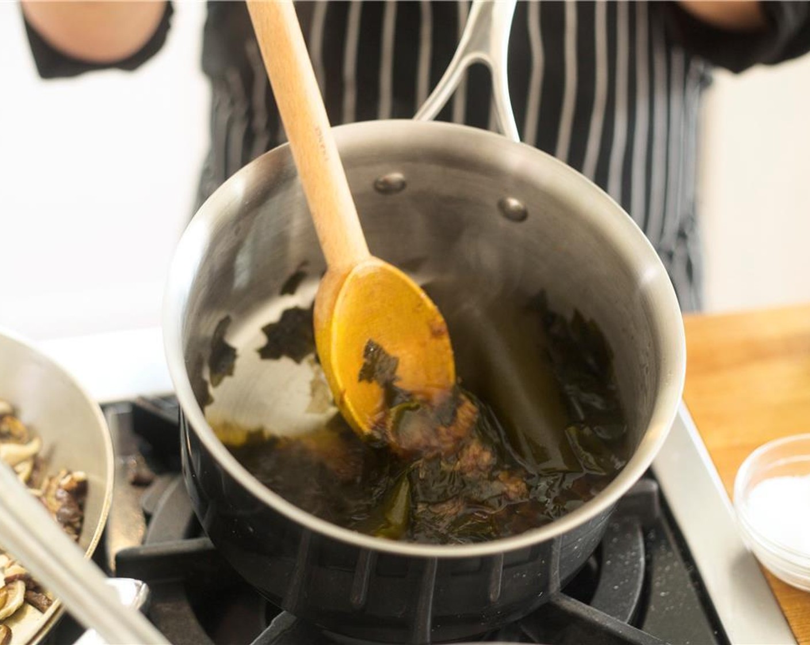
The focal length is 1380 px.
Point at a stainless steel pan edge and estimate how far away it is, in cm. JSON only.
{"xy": [515, 160], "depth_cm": 54.3}
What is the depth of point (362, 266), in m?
0.541
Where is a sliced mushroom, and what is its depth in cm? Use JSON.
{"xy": [67, 500], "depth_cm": 52.6}
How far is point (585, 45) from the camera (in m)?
0.699
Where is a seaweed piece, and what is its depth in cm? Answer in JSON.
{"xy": [221, 353], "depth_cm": 57.1}
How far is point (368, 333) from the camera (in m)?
0.551
